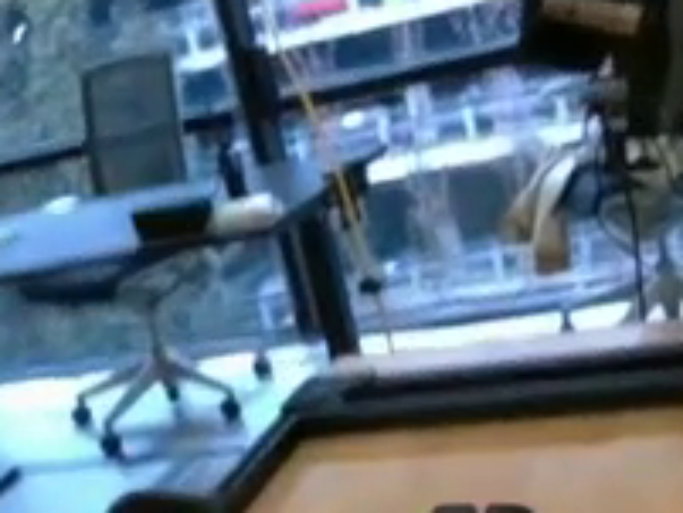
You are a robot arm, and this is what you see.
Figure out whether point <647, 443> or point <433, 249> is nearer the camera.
point <647, 443>
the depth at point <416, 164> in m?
2.94
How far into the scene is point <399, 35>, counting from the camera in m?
2.91
